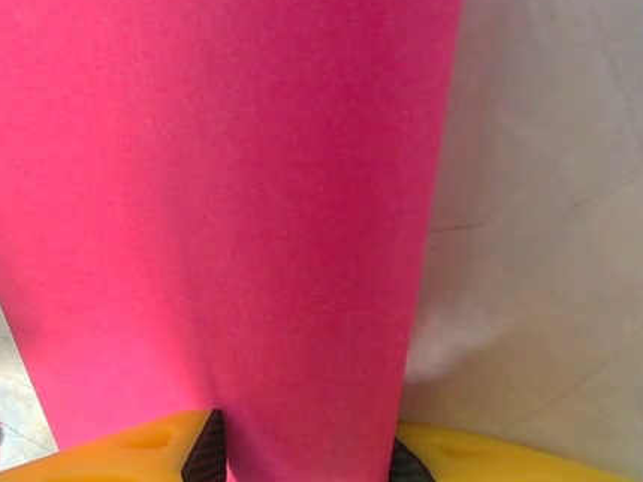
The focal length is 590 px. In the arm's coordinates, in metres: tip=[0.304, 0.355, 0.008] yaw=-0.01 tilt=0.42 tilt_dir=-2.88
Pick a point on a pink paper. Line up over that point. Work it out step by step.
Pink paper: pixel (180, 62)
Going straight down, the gripper lands at: (313, 442)
Offset right in the picture ≈ -0.015 m
Offset up in the picture ≈ 0.060 m
Picture right, in the arm's axes = (cos(yaw), sin(yaw)) = (cos(-0.01), sin(-0.01)) = (1.000, -0.010)
Picture up, in the arm's axes = (-sin(yaw), cos(yaw)) = (0.010, 1.000)
Move = offset right × picture right + offset up × picture up = -0.015 × (1.000, -0.010) + 0.060 × (0.010, 1.000) = (-0.014, 0.060) m
Target = tip + move = (0.304, 0.355) + (-0.014, 0.060) = (0.290, 0.415) m
Distance to move = √((-0.014)² + 0.060²) = 0.062 m
Lined up already (within 0.02 m)? 0.062 ≥ 0.02, so no
